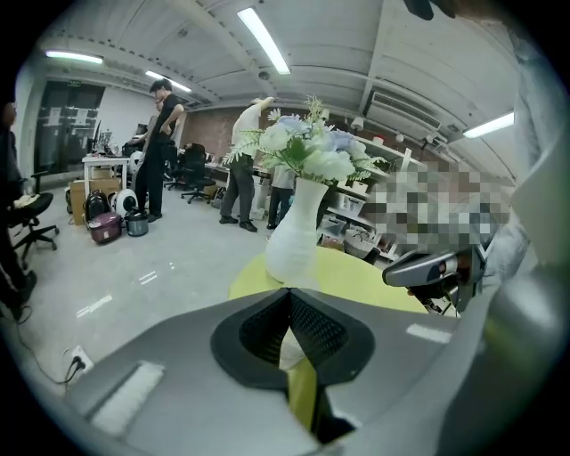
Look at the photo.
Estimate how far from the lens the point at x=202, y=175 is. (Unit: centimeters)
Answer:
248.7 centimeters
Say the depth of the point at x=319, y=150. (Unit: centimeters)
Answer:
15.7 centimeters
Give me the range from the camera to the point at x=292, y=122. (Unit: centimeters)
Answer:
15.5 centimeters
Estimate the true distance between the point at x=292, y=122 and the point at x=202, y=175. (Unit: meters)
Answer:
3.086 meters
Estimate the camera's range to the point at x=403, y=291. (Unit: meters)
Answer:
0.316 meters
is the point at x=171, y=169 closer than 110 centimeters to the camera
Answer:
no
